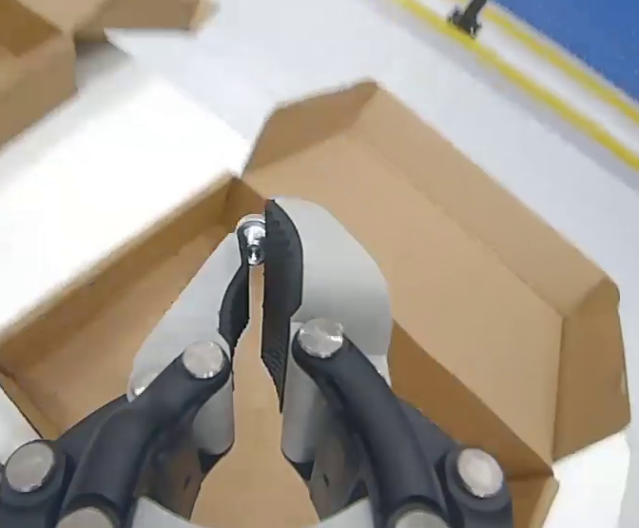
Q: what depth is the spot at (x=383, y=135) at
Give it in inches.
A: 19.4
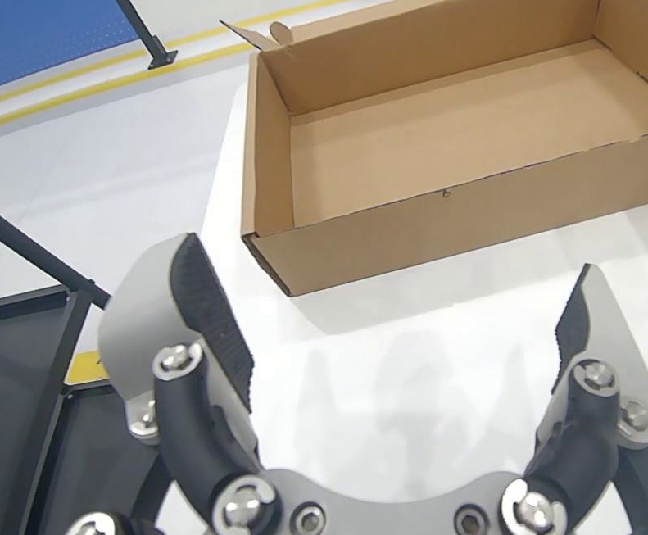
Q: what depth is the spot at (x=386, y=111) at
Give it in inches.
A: 13.7
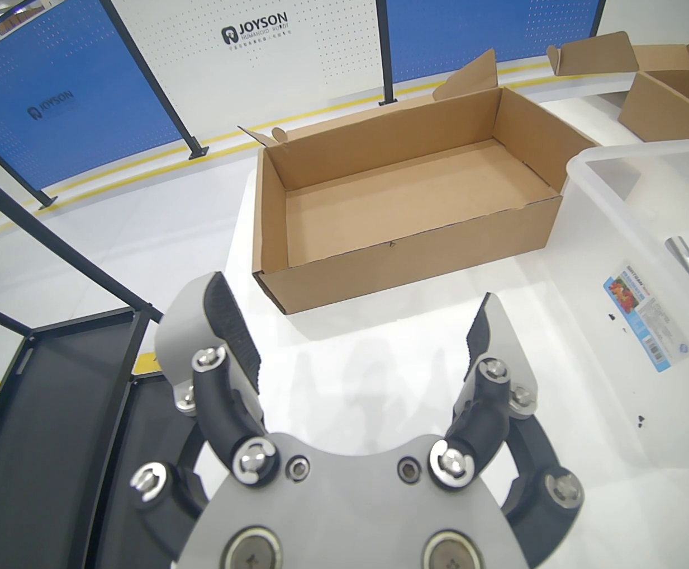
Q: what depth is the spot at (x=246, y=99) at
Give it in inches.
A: 59.6
